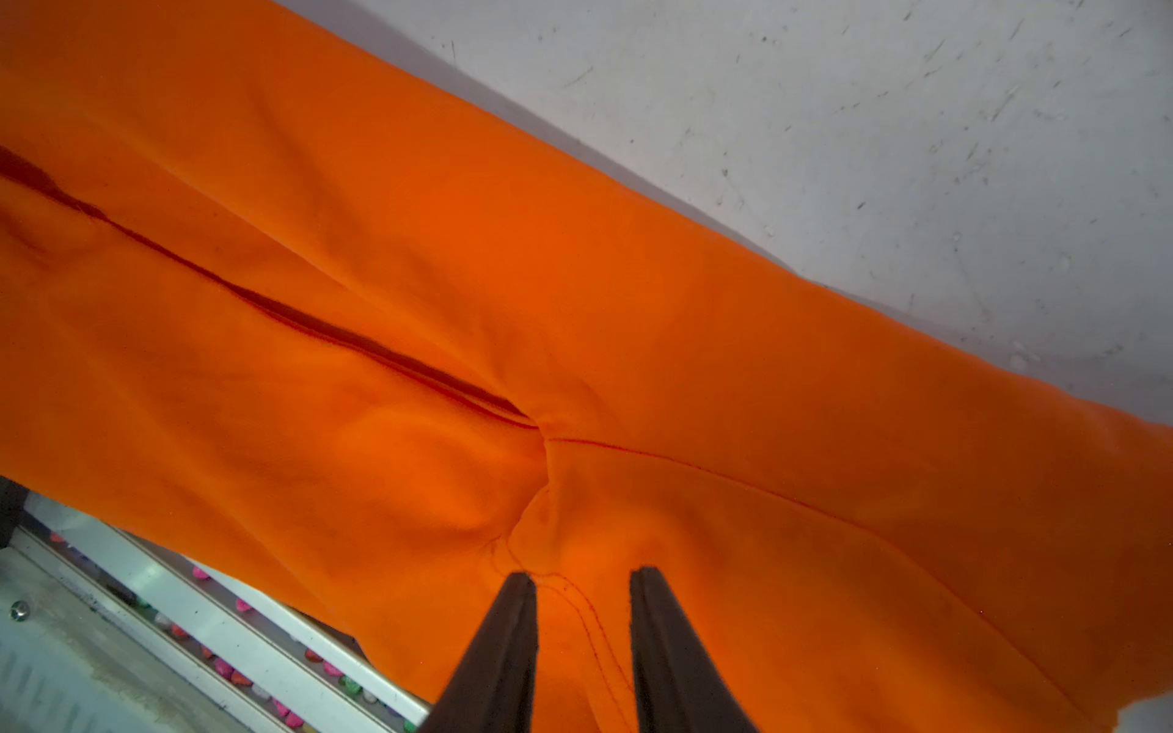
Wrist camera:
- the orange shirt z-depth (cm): 16.2
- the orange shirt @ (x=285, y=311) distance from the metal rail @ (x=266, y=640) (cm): 15.3
